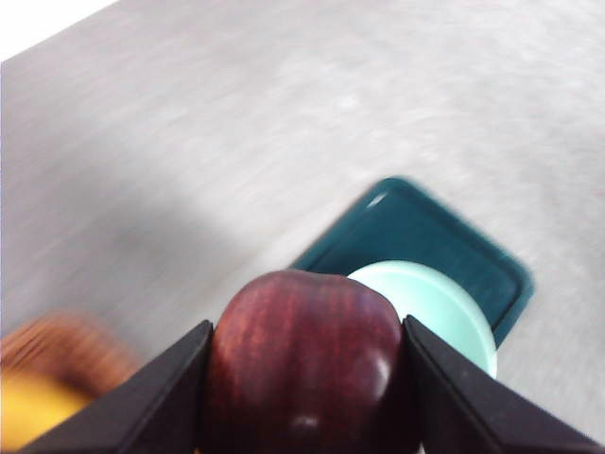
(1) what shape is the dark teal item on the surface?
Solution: It looks like a rectangle with rounded corners.
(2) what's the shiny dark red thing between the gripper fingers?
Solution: Looks like a dark plum
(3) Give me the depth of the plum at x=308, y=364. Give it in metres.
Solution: 0.089 metres
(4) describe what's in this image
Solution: A gripper's black fingers are around a glossy dark red fruit, above a blurry grey surface with a dark teal rounded item, a pale mint round item, and something yellow and brown at the lower left.
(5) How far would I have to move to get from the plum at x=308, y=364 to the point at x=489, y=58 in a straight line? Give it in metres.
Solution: 0.508 metres
